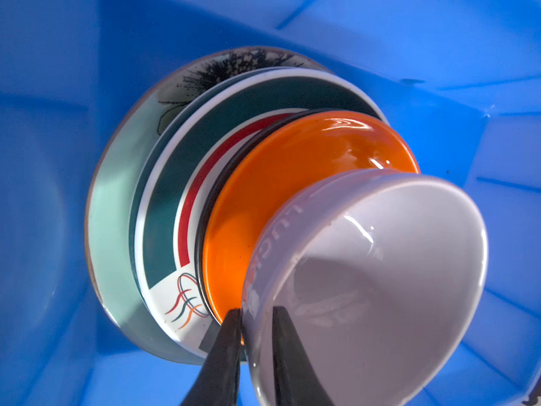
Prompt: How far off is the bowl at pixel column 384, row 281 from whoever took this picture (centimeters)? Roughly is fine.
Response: 14 cm

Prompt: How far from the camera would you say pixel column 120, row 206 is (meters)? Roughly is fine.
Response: 0.11 m

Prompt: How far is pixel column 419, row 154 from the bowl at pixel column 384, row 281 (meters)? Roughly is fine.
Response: 0.14 m

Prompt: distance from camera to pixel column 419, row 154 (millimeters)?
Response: 225 mm

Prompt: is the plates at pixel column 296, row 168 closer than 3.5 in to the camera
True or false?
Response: False

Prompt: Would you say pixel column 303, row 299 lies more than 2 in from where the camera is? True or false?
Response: True

